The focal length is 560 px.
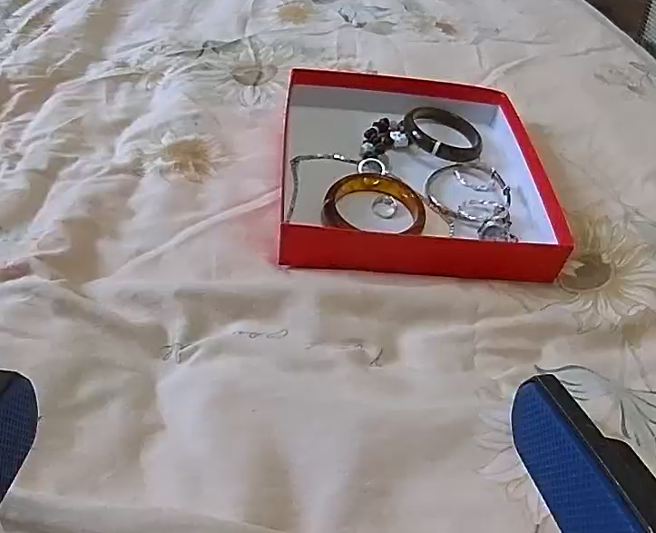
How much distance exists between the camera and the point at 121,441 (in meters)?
0.268

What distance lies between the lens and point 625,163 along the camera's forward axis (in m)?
0.472

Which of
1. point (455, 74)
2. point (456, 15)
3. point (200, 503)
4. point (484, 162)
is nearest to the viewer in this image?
point (200, 503)

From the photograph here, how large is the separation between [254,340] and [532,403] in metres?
0.238

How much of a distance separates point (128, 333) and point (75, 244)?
93 mm

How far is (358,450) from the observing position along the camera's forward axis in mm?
267

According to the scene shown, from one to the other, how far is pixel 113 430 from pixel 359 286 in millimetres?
173

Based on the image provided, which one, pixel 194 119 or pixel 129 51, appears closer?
pixel 194 119

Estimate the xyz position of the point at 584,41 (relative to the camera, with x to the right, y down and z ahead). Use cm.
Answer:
(38.4, -31.7, 71.1)

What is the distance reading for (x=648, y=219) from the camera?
41.9cm

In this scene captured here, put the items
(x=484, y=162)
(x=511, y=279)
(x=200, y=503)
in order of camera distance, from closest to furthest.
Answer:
(x=200, y=503) → (x=511, y=279) → (x=484, y=162)

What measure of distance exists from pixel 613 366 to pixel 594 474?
28.9 cm

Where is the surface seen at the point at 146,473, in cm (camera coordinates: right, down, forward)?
(-8.7, 10.4, 25.5)

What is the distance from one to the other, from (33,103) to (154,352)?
0.357 m

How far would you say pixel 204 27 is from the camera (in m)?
0.657

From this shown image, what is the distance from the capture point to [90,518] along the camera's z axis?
229 millimetres

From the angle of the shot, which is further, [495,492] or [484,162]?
[484,162]

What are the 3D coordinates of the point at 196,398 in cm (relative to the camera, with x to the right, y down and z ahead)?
(-7.0, 7.2, 29.2)

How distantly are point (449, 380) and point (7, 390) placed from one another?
10.19 inches

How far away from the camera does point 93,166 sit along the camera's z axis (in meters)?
0.444

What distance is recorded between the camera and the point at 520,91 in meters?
0.554

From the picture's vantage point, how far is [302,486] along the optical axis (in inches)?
9.94

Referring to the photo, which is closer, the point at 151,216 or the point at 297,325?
the point at 297,325
